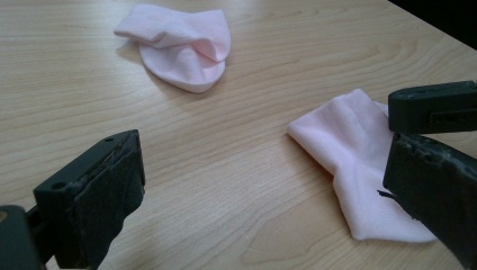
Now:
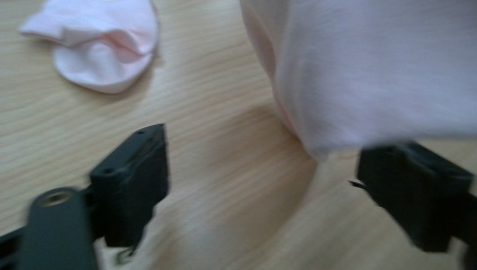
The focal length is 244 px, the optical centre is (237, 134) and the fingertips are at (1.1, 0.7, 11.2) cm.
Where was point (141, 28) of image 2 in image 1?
[217, 39]
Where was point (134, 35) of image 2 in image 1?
[214, 44]
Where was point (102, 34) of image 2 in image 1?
[192, 40]
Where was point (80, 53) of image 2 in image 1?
[167, 55]
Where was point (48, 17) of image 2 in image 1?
[140, 21]
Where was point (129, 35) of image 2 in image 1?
[211, 44]
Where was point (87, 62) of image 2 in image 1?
[174, 63]
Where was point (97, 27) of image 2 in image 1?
[189, 34]
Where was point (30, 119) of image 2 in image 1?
[131, 108]
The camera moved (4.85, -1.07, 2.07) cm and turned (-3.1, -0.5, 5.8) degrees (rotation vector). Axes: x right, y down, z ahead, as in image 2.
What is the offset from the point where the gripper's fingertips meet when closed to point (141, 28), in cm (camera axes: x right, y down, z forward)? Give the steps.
Same point in image 1: (217, 39)
Lens distortion: small
With the camera's turn undone = (217, 39) rotated by (3.1, 0.5, -5.8) degrees = (208, 26)
Disparity in x = 208 - 141 = 67 px
Pixels from centre = 208 - 237 = -29 px
Depth = (focal length × move right - pixels from centre × move ahead) / disparity = (244 × 4.85 - (-29) × 2.07) / 67 = (1183.4 - (-60.03)) / 67 = 1243.43 / 67 = 18.6 cm
Right of the camera = (x - centre x) × depth / focal length = (141 - 237) × 18.6 / 244 = -7.3 cm
Down from the camera = (y - centre y) × depth / focal length = (28 - 134) × 18.6 / 244 = -8.1 cm
From the fingertips = (right, down, depth) - fingertips = (-7.3, -8.1, 18.6) - (1.1, 0.7, 11.2) = (-8.4, -8.8, 7.4) cm
Between the fingers? no
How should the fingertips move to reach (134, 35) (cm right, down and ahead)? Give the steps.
Same point in image 1: (214, 44)
Lens distortion: small
With the camera's turn undone = (214, 44) rotated by (3.1, 0.5, -5.8) degrees = (206, 32)
Disparity in x = 206 - 134 = 72 px
Pixels from centre = 206 - 237 = -31 px
Depth = (focal length × move right - pixels from centre × move ahead) / disparity = (244 × 4.85 - (-31) × 2.07) / 72 = (1183.4 - (-64.17)) / 72 = 1247.57 / 72 = 17.3 cm
Right of the camera = (x - centre x) × depth / focal length = (134 - 237) × 17.3 / 244 = -7.3 cm
Down from the camera = (y - centre y) × depth / focal length = (35 - 134) × 17.3 / 244 = -7.0 cm
From the fingertips = (right, down, depth) - fingertips = (-7.3, -7.0, 17.3) - (1.1, 0.7, 11.2) = (-8.4, -7.7, 6.1) cm
Between the fingers? no
